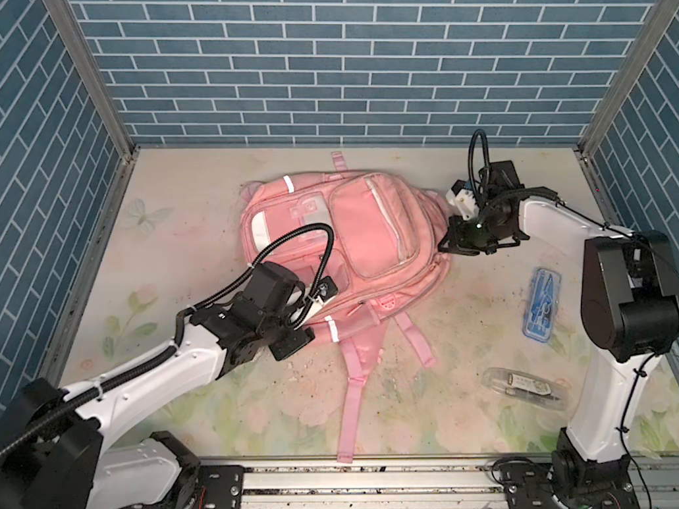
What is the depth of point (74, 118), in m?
1.046
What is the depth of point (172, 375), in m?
0.524
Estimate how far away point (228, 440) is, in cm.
80.7
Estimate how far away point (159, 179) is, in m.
1.173
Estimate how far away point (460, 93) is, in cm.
114.8
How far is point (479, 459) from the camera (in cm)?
80.2
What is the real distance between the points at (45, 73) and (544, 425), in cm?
111.6
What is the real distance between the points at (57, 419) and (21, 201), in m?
0.576
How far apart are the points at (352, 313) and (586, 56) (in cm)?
76.2
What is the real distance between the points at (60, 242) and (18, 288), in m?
0.155
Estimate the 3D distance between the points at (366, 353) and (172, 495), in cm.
37.6
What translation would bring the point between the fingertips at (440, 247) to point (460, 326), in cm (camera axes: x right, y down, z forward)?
2.6, 14.7, -5.7
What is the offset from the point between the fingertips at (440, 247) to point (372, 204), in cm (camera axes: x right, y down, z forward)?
-14.0, -8.8, -0.1
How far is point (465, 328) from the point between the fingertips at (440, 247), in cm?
16.5
